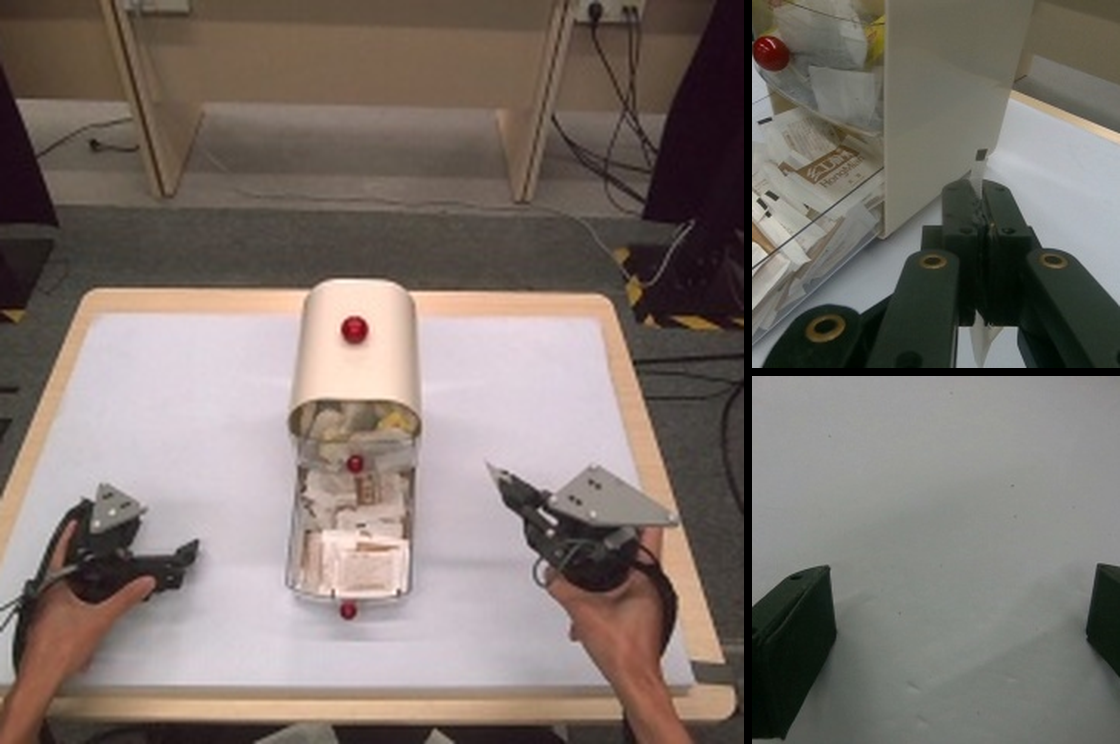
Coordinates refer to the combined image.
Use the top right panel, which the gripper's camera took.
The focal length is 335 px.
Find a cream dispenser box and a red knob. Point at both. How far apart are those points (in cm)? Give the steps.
Cream dispenser box: at (955, 98), depth: about 21.8 cm
Red knob: at (769, 51), depth: about 16.6 cm
Difference in the image plane: about 9.6 cm
Depth difference = 21.8 - 16.6 = 5.2 cm
Straight-line distance = sqrt(difference in the image plane^2 + depth difference^2) = sqrt(9.6^2 + 5.2^2) = 10.9 cm
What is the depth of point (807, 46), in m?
0.164
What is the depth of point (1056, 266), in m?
0.069
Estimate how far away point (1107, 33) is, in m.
1.260
